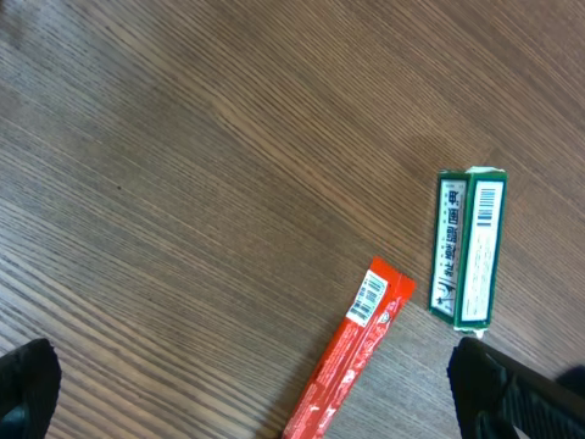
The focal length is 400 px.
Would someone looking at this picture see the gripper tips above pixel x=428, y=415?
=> Yes.
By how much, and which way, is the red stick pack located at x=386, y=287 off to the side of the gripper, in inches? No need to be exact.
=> Right 3 in.
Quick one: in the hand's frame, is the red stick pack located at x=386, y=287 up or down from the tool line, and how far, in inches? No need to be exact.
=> Down 3 in.
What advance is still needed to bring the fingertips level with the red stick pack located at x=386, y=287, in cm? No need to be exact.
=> 14 cm.
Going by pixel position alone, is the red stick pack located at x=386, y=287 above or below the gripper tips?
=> Above.
